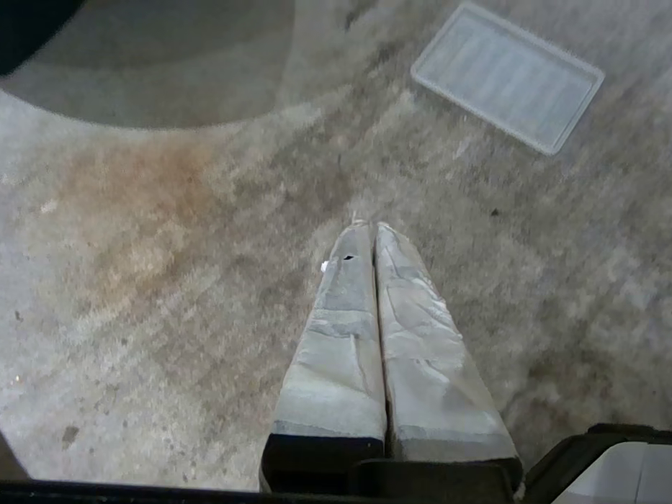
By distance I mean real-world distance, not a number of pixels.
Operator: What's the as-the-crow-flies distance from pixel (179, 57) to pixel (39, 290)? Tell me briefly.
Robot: Just about 17.6 in.
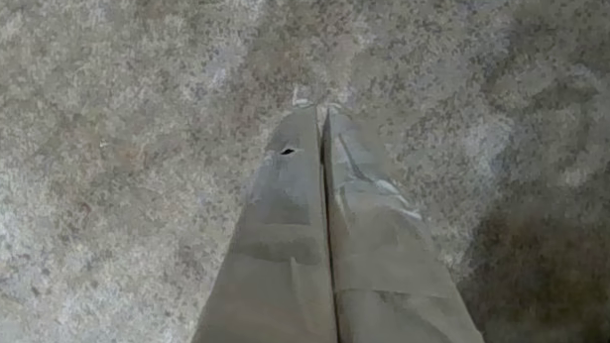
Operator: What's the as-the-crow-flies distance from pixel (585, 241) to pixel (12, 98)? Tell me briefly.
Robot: Just about 18.8 in.
